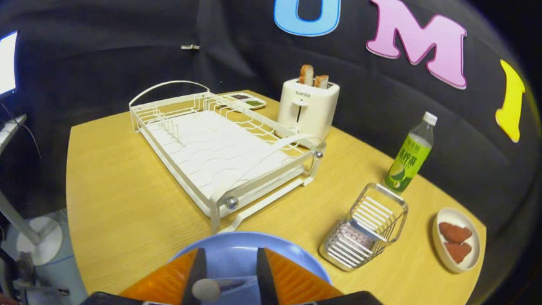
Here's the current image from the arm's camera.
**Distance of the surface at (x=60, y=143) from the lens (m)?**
about 0.587 m

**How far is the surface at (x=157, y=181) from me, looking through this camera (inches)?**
about 13.0 in

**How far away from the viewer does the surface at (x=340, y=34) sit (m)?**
about 0.564 m

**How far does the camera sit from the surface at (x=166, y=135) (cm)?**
about 45.3 cm

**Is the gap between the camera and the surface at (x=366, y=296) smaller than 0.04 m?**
no

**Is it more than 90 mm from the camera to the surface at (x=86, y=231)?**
yes

